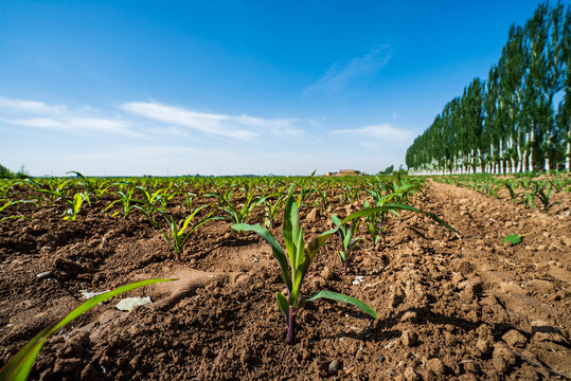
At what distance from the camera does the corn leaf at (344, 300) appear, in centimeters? 34.4
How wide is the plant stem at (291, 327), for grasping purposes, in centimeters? 1.0
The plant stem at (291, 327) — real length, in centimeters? 5.0
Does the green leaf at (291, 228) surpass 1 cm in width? yes
